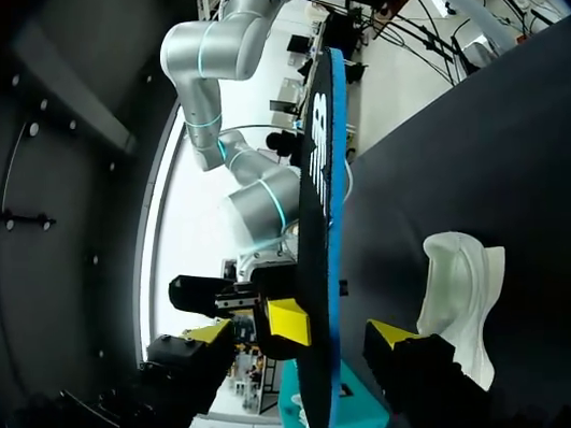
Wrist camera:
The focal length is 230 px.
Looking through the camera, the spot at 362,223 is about 65.8 centimeters away.
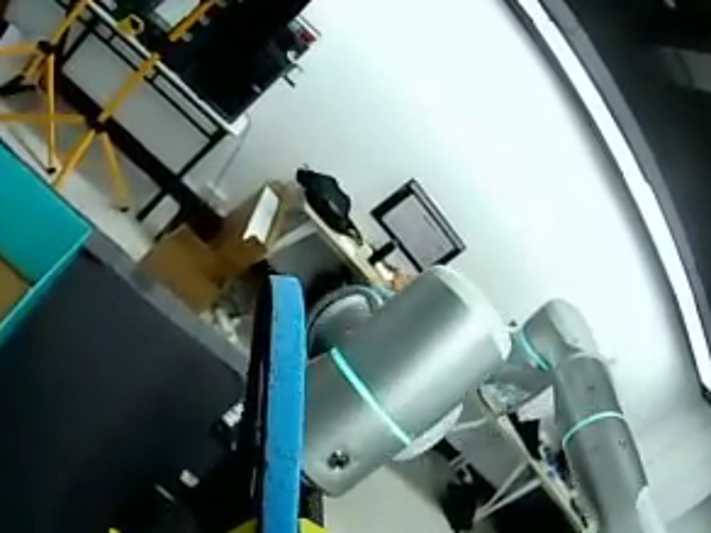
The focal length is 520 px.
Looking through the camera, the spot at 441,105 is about 306.7 centimeters away.
